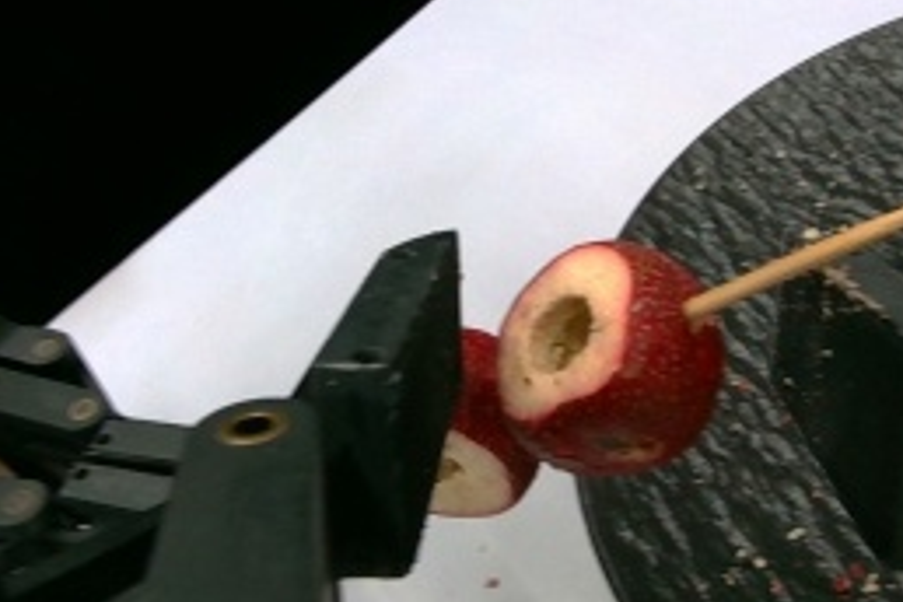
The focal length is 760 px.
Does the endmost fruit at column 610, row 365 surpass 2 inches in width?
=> No.
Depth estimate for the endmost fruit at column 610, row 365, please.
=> Approximately 3.3 inches.
